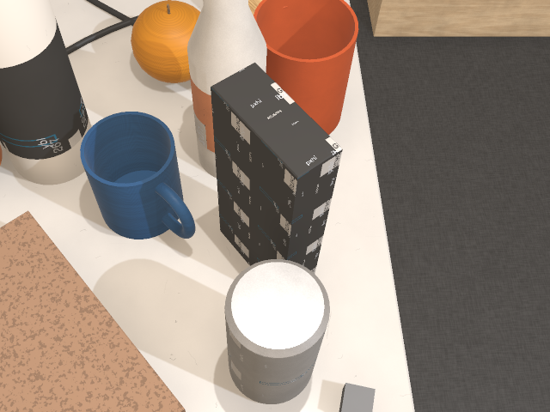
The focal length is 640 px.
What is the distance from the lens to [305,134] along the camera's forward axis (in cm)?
38.3

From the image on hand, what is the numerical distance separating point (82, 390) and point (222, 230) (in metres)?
0.181

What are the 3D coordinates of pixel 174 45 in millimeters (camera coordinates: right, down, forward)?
(-92, -147, 588)

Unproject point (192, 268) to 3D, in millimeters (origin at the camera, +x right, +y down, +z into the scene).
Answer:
(-70, 53, 542)

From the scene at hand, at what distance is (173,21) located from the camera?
23.22 inches

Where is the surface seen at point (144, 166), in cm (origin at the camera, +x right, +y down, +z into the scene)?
(-11.7, -3.6, 58.0)

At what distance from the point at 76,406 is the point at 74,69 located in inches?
14.09

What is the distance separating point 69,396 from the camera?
0.429m

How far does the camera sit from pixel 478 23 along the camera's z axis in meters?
1.718

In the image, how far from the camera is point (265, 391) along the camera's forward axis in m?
0.453

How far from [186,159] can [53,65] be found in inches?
6.21

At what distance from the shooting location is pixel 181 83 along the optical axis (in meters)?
0.646

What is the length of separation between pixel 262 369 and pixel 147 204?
173 mm

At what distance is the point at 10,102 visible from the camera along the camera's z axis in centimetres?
48.1

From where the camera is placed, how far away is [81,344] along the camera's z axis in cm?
44.7

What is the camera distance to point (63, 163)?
0.559 m
